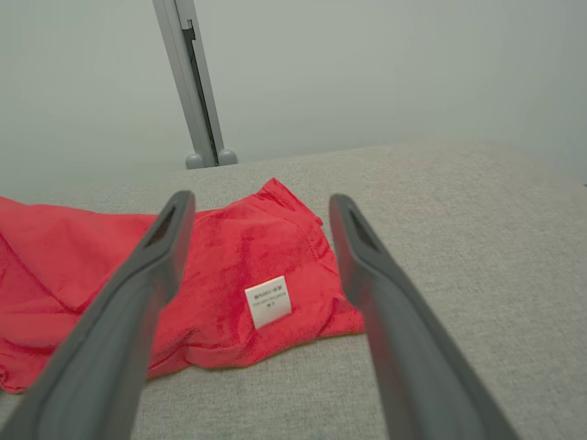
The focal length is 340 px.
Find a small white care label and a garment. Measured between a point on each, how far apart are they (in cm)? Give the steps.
Small white care label: at (265, 295), depth: about 20.7 cm
Garment: at (1, 263), depth: about 28.2 cm
Gap in the image plane: about 22.1 cm
Depth gap = 28.2 - 20.7 = 7.5 cm
Straight-line distance = sqrt(gap in the image plane^2 + depth gap^2) = sqrt(22.1^2 + 7.5^2) = 23.3 cm
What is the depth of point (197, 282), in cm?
21.4
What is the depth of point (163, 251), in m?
0.081
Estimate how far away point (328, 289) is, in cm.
23.1
